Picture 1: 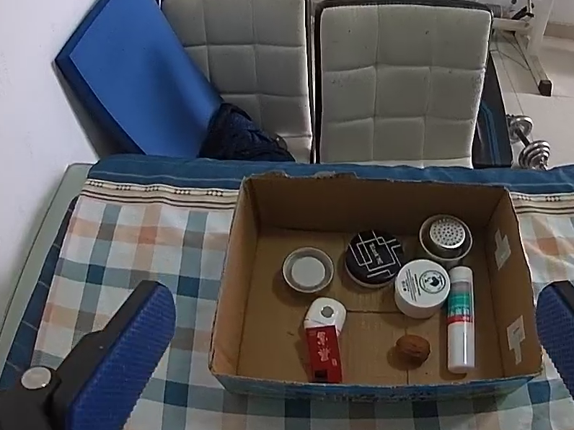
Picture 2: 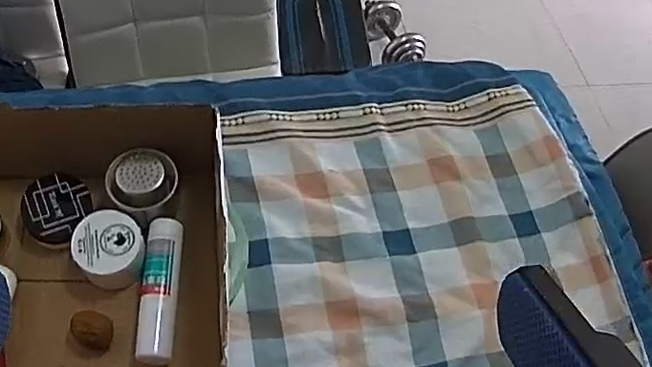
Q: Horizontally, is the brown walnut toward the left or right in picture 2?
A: Left.
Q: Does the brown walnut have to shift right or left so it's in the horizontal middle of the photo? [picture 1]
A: Left.
